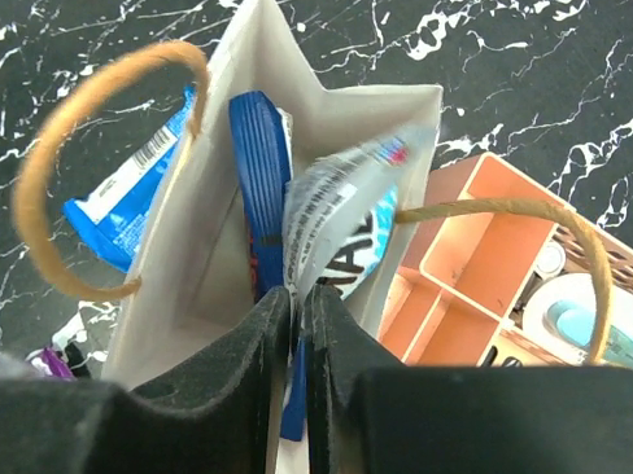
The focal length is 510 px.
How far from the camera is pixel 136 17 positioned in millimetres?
357

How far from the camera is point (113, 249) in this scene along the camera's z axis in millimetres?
342

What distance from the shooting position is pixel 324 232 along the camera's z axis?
0.136 metres

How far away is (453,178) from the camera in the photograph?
32.7 centimetres

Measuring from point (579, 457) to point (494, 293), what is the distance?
0.313 m

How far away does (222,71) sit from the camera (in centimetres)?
17.1

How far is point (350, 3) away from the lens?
37.8 cm

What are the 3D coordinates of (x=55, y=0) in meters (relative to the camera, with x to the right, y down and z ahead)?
(-0.179, -0.162, 0.350)

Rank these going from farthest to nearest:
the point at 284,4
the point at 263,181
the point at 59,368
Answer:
1. the point at 284,4
2. the point at 59,368
3. the point at 263,181

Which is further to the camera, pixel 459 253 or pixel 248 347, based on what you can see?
pixel 459 253

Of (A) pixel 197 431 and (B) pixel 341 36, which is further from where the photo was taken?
(B) pixel 341 36

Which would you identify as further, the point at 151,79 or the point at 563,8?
the point at 563,8

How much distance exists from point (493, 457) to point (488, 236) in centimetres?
37.1

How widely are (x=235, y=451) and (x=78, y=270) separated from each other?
0.318 metres

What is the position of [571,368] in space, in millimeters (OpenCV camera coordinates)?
(17, 9, 34)

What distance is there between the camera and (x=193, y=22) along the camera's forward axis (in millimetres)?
363

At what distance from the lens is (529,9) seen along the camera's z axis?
398 mm

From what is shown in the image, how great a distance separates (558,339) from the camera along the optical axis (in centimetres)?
37.3

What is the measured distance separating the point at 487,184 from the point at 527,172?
0.071m

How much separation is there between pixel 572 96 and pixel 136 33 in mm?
336

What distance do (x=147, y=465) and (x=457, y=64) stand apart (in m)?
0.397

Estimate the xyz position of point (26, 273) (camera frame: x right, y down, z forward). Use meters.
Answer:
(-0.197, 0.025, 0.348)

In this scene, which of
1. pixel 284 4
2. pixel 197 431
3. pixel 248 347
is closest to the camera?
pixel 197 431
